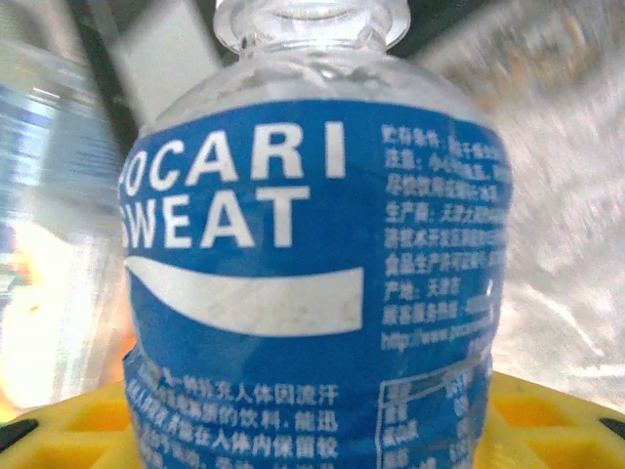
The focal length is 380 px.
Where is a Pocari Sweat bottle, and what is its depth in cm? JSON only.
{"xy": [315, 200], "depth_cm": 4.9}
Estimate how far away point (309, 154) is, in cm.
4.9
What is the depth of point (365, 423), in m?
0.05
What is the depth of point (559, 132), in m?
0.12
